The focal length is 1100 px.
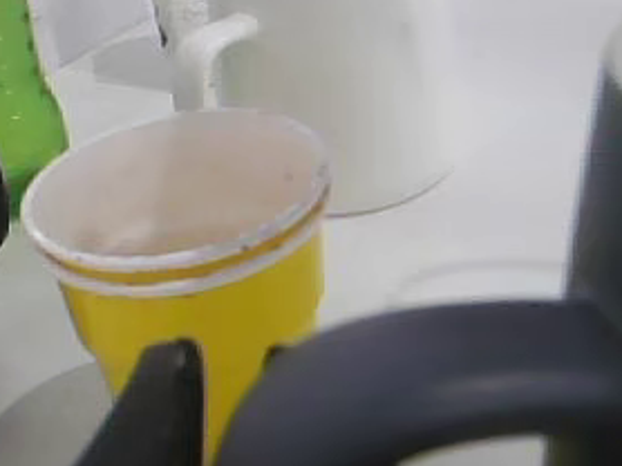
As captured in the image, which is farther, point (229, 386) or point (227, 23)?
point (227, 23)

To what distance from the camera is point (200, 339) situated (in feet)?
0.79

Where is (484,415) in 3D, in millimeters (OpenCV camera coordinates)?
(11, 12, 77)

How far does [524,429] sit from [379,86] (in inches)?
12.24

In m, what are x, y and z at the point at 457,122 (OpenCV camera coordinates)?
(0.056, -0.042, 0.424)

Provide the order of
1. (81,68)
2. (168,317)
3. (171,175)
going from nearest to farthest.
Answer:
(168,317)
(171,175)
(81,68)

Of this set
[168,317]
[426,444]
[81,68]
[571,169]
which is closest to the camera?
[426,444]

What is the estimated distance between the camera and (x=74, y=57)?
587mm

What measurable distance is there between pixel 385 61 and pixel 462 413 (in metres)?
0.31

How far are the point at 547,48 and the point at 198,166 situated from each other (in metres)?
0.26

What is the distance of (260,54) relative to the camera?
37.8 cm

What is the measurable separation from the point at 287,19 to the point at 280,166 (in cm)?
11.1

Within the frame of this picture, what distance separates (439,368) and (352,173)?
0.32 meters

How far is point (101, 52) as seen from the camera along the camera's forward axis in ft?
1.92

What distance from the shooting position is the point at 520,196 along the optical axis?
0.40m

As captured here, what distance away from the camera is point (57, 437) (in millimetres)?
309

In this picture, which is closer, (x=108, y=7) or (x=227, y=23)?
(x=227, y=23)

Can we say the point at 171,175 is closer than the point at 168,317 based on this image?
No

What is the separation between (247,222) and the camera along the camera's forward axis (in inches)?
11.21

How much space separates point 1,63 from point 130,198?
0.495ft

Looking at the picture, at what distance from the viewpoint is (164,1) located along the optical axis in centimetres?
50.7

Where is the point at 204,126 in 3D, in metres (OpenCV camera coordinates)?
(-0.028, -0.028, 0.290)

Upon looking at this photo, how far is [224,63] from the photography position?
385 millimetres
